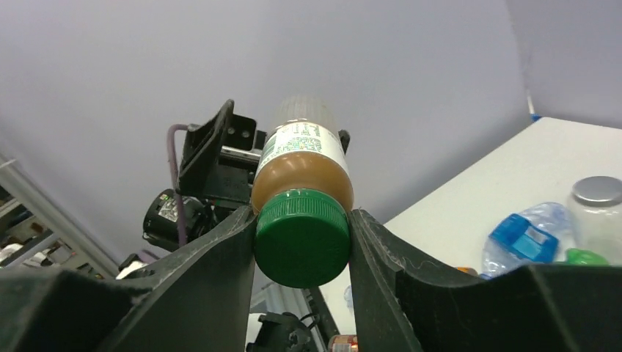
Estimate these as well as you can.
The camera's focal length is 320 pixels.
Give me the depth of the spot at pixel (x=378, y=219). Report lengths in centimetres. approx. 81.4 cm
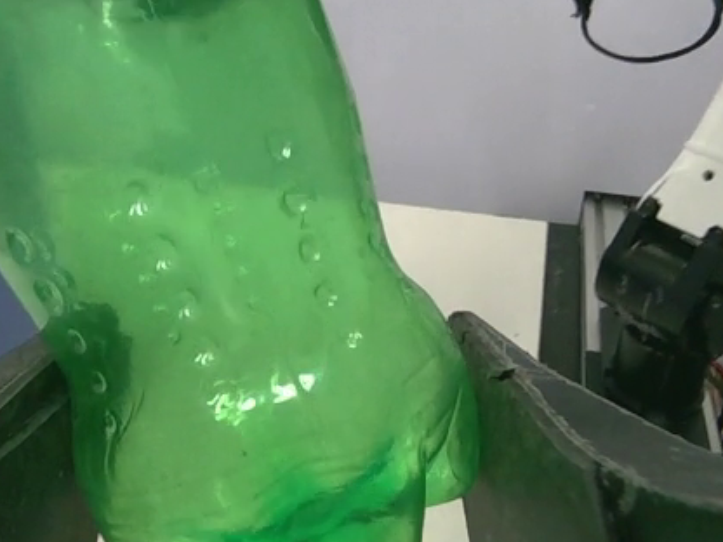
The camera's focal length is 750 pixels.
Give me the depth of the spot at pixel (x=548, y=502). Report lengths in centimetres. approx. 8.7 cm
